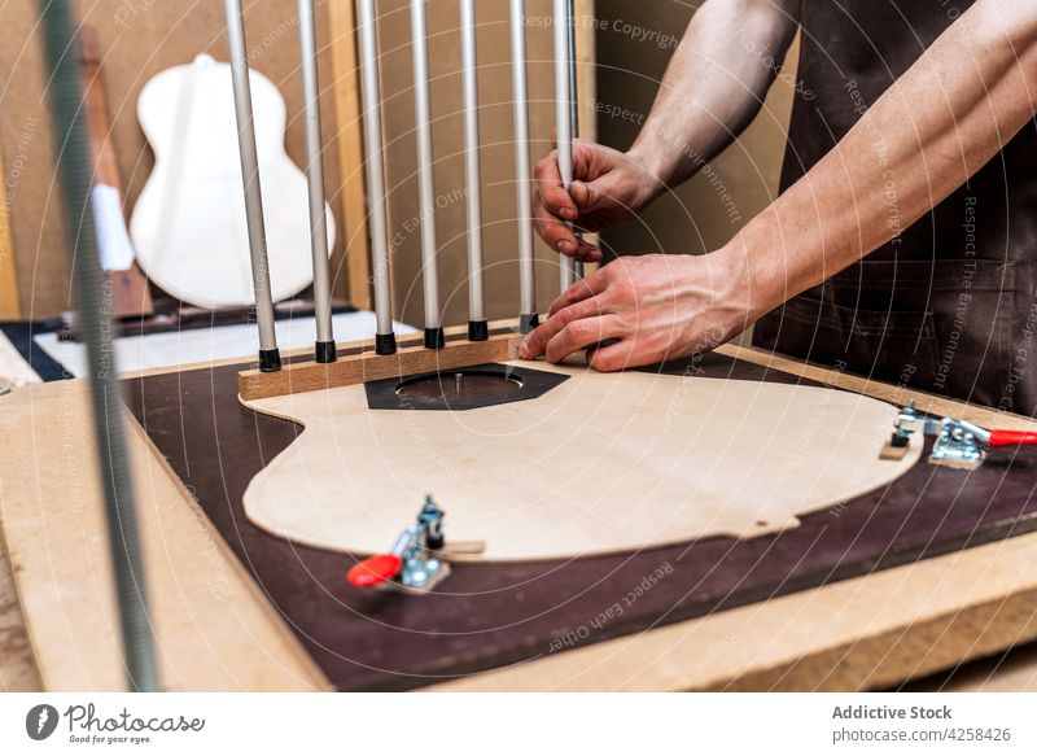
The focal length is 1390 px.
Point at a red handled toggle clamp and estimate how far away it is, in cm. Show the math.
Position in the image: (407, 558)
Endpoints: (361, 588), (442, 529)
Size in the image = √((442 − 361)² + (588 − 529)²) = 100 px
Actual size ≈ 6.1 cm
Depth = focal length × actual size / size in the image = 1390 × 6.1 / 100 = 84.8 cm
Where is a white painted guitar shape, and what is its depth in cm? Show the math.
Position in the image: (213, 192)
Endpoints: (192, 62), (239, 304)
Size in the image = √((239 − 192)² + (304 − 62)²) = 247 px
Actual size ≈ 38.7 cm
Depth = focal length × actual size / size in the image = 1390 × 38.7 / 247 = 217.8 cm
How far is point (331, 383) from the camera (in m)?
1.258
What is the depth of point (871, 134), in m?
1.145
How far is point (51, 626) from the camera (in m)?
0.824
